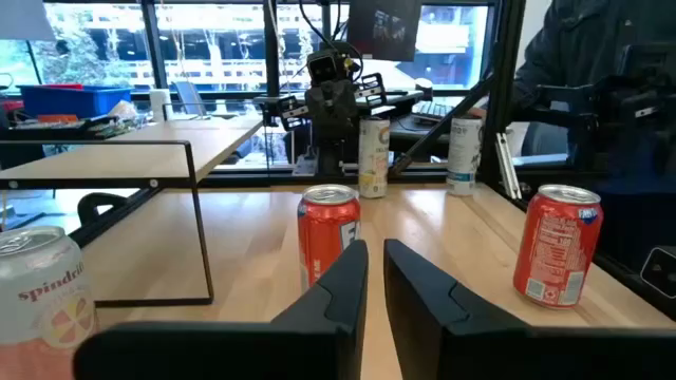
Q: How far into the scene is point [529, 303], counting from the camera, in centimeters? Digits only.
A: 37.1
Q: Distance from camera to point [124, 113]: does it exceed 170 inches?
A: No.
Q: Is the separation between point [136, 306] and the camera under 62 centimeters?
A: Yes.
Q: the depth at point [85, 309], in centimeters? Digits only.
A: 27.2
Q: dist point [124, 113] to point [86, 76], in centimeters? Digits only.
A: 116.5
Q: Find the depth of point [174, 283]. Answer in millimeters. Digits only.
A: 408
